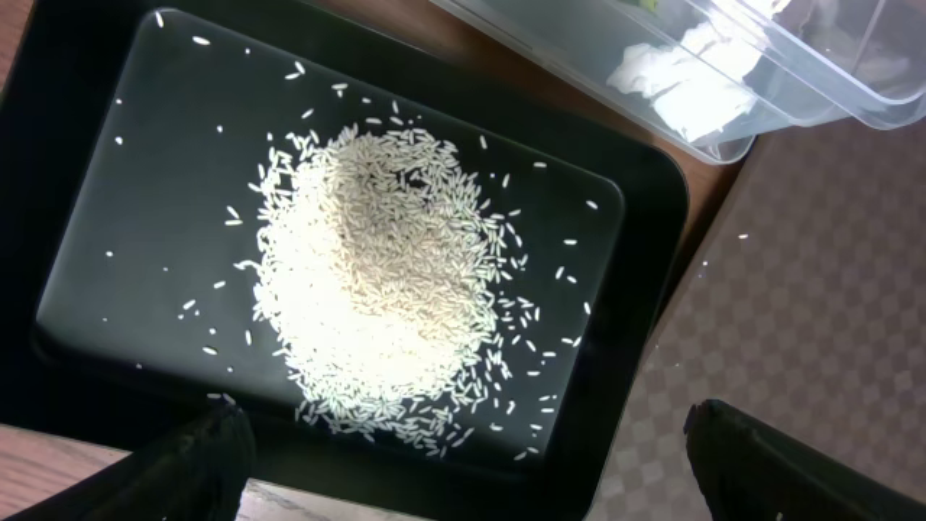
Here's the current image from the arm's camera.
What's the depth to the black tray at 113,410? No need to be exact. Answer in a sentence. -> The black tray at 113,410 sits 0.20 m from the camera.
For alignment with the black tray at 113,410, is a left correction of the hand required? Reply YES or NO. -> YES.
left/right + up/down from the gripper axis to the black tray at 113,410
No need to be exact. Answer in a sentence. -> Aligning the claw with the black tray at 113,410 in the gripper frame takes 0.15 m to the left and 0.07 m down.
